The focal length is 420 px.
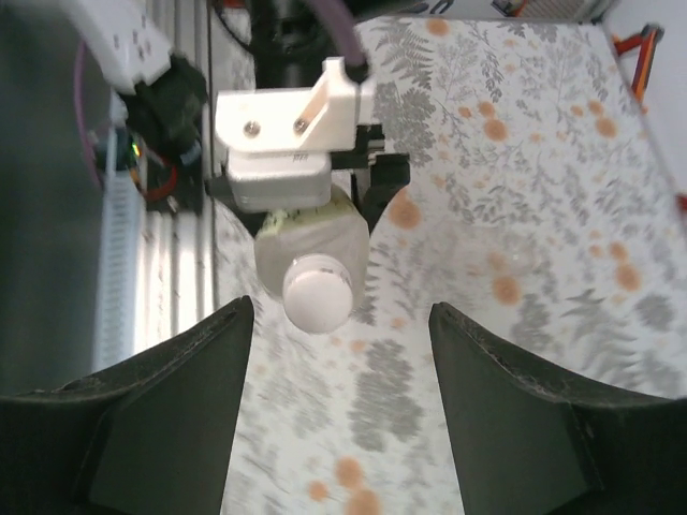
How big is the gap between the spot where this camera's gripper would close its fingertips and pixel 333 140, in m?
0.07

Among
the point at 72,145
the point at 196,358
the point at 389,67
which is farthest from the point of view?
the point at 389,67

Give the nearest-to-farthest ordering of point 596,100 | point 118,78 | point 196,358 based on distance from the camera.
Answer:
point 196,358 → point 118,78 → point 596,100

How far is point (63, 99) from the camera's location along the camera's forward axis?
1.880ft

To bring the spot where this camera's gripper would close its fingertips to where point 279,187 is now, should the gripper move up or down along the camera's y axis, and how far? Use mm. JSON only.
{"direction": "up", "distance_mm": 47}

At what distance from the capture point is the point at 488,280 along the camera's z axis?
0.57 metres

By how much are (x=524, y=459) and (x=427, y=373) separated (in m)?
0.47

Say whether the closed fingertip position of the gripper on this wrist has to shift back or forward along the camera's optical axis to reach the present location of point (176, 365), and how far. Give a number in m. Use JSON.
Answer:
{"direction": "back", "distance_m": 0.063}

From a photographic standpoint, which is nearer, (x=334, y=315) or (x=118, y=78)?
(x=334, y=315)

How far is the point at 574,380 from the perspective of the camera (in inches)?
3.16

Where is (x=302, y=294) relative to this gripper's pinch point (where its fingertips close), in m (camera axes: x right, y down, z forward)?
(-0.016, -0.003, 0.026)

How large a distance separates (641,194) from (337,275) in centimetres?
68.9

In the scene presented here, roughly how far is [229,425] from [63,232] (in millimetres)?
507

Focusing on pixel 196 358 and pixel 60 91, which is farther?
pixel 60 91

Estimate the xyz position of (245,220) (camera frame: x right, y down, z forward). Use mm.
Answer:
(-65, -23, 272)

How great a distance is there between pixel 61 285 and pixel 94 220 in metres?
0.09

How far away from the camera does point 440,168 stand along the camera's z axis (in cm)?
62.4

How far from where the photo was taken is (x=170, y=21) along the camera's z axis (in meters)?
0.64

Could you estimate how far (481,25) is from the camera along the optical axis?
741 mm

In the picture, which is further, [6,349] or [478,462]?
[6,349]

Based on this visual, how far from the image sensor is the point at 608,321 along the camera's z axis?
581 mm

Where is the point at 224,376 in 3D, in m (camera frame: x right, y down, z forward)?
(-0.033, 0.033, 0.115)

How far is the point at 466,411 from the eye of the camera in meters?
0.10

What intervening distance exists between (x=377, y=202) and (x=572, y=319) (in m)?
0.44

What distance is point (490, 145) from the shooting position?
2.144ft

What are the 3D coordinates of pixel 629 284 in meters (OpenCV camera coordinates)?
(0.412, 0.042, 0.606)
